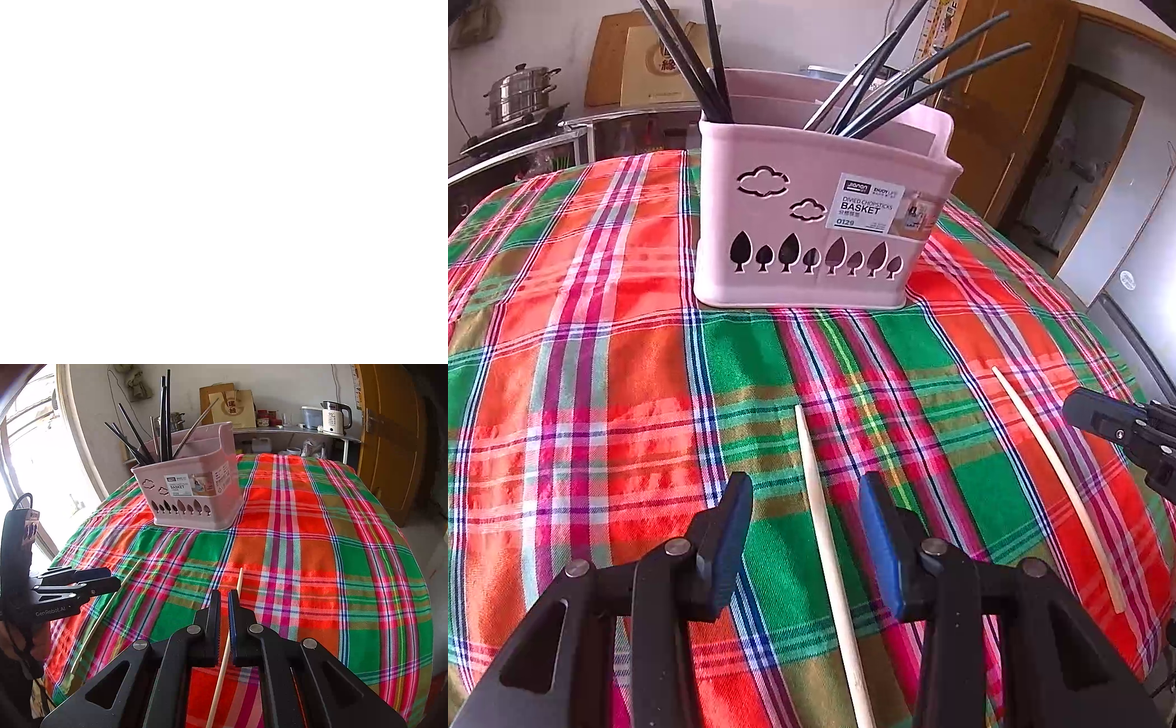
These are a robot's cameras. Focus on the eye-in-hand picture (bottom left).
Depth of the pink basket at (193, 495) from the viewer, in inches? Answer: 8.6
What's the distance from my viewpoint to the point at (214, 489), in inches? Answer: 8.0
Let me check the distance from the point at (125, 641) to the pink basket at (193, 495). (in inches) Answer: 7.8
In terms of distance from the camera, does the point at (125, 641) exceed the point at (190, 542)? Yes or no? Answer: No.
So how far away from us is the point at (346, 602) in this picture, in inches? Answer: 5.3
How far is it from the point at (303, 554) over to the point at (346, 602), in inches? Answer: 3.0
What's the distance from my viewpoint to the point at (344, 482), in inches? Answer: 11.9
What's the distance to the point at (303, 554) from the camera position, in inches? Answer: 7.3
